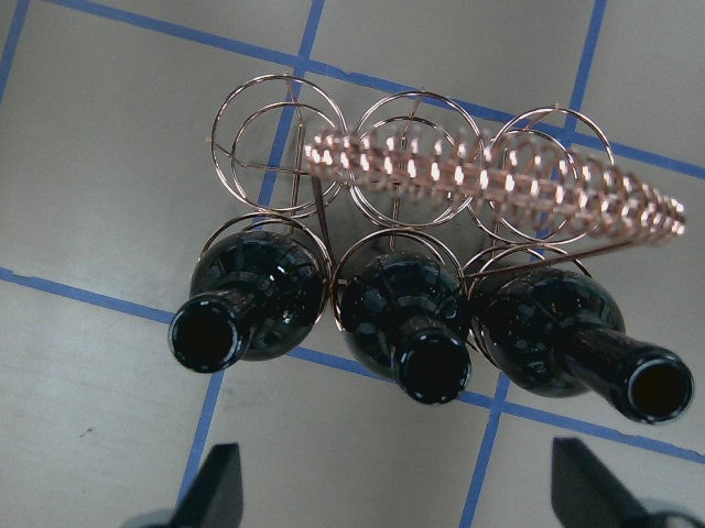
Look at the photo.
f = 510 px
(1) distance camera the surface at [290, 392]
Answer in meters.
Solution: 0.43 meters.
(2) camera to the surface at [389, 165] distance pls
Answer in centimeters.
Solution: 12 centimeters.
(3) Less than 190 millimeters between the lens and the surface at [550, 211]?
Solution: Yes.
